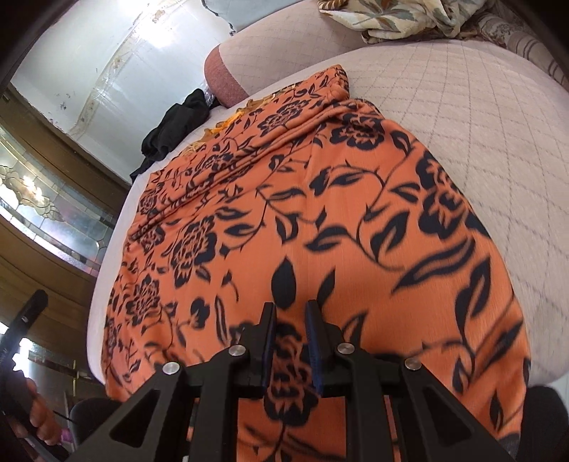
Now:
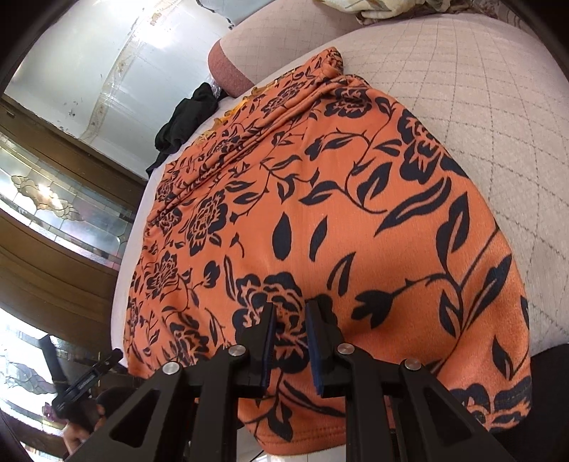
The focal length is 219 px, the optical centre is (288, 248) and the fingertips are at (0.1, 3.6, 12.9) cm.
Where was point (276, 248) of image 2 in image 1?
[276, 296]
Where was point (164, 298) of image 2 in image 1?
[146, 331]
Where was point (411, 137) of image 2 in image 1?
[432, 184]
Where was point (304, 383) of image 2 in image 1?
[306, 434]
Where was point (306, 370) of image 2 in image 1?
[307, 422]
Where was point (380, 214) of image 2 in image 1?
[397, 272]
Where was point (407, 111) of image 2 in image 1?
[428, 152]
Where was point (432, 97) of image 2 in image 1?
[448, 135]
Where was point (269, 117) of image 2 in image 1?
[267, 136]
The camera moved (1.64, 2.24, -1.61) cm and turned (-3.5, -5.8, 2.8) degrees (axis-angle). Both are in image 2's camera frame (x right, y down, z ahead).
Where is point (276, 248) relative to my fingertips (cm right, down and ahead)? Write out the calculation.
Same point in image 1: (276, 296)
Lens distortion: small
With the camera's turn undone = (276, 296) rotated by (3.5, 5.8, -2.8) degrees = (300, 282)
Disparity in y = 282 - 248 = 34 px
Pixels from centre = 282 - 248 = 34 px
Depth = (focal length * move down - pixels from centre * move ahead) / disparity = (219 * 2.24 - 34 * (-1.61)) / 34 = (490.56 - (-54.74)) / 34 = 545.3 / 34 = 16.0 cm
Right of the camera = (x - centre x) * depth / focal length = (276 - 288) * 16.0 / 219 = -0.9 cm
Down from the camera = (y - centre y) * depth / focal length = (248 - 248) * 16.0 / 219 = 0.0 cm
From the fingertips = (right, down, depth) - fingertips = (-0.9, 0.0, 16.0) - (0.1, 3.6, 12.9) = (-1.0, -3.6, 3.1) cm
Would closing now pinch that exact spot? no
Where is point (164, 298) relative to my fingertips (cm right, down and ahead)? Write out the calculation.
Same point in image 1: (146, 331)
Lens distortion: too large to triangulate
Depth ~ 21.5 cm
Right of the camera ~ -14.2 cm
Down from the camera ~ 5.6 cm
From the fingertips = (right, down, depth) - fingertips = (-14.2, 5.6, 21.5) - (0.1, 3.6, 12.9) = (-14.3, 2.0, 8.6) cm
Would closing now pinch that exact spot? no
